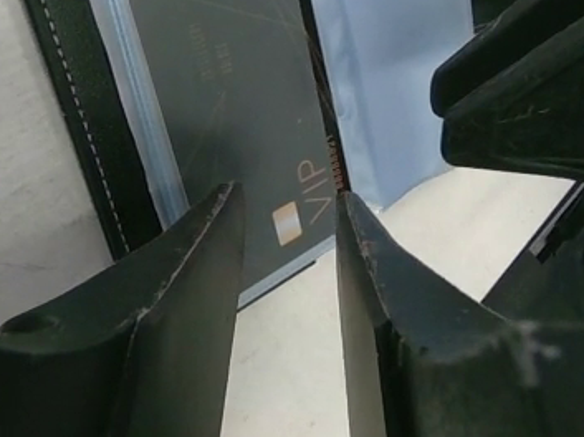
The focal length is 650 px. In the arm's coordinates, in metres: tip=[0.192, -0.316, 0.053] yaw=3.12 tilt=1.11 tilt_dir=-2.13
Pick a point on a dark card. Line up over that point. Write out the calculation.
Dark card: pixel (230, 88)
Where the gripper would land: (193, 190)
Offset right in the image ≈ 0.004 m
Offset up in the image ≈ 0.027 m
Image right, in the arm's axes = (cos(yaw), sin(yaw)) = (cos(3.12), sin(3.12)) = (-1.000, 0.022)
Image up, in the arm's axes = (-sin(yaw), cos(yaw)) = (-0.022, -1.000)
Move = offset right × image right + offset up × image up = 0.004 × (-1.000, 0.022) + 0.027 × (-0.022, -1.000) = (-0.005, -0.027) m
Goal = tip + move = (0.192, -0.316) + (-0.005, -0.027) = (0.187, -0.343) m
Distance to move = √((-0.005)² + (-0.027)²) = 0.027 m
Lined up before moving (within 0.02 m)? 0.027 ≥ 0.02, so no
